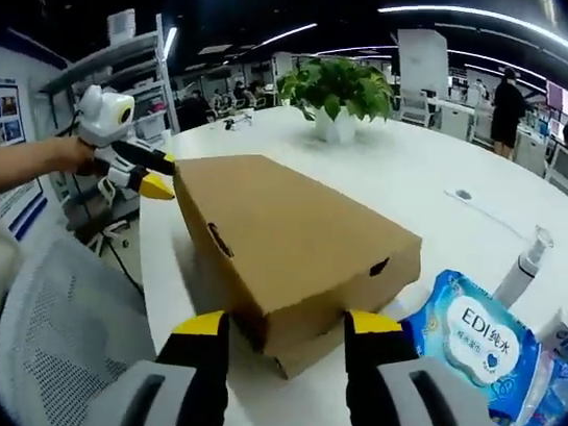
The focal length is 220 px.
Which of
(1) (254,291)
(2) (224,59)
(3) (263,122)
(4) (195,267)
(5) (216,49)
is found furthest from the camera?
(2) (224,59)

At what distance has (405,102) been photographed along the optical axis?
2.67 m

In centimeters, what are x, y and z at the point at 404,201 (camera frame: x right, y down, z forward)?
(22.9, -2.3, 37.2)

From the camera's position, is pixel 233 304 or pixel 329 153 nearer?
pixel 233 304

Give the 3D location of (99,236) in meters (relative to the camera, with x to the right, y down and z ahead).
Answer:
(-1.817, 0.222, 1.587)

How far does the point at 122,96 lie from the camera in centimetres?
21.1

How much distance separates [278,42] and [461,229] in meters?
7.13

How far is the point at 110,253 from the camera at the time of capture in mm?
1541

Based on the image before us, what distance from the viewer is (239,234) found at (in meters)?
0.13

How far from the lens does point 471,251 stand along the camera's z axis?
24.0cm

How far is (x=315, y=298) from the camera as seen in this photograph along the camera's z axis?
3.64 inches

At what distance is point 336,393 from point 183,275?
0.25m

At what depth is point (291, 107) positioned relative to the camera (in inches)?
63.12

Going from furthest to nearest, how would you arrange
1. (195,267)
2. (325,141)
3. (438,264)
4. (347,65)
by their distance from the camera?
(325,141), (347,65), (195,267), (438,264)

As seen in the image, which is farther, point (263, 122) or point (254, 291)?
point (263, 122)

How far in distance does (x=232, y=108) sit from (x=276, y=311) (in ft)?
21.01

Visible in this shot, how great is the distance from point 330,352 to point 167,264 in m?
0.27

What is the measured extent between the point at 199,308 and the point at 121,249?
6.455ft

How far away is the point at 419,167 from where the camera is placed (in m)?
0.49

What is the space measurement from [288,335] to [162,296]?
24.0 cm

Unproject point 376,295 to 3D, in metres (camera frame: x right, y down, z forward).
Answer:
(0.059, 0.052, 0.123)

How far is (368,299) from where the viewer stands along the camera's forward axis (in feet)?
0.39

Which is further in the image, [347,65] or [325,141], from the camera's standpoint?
[325,141]
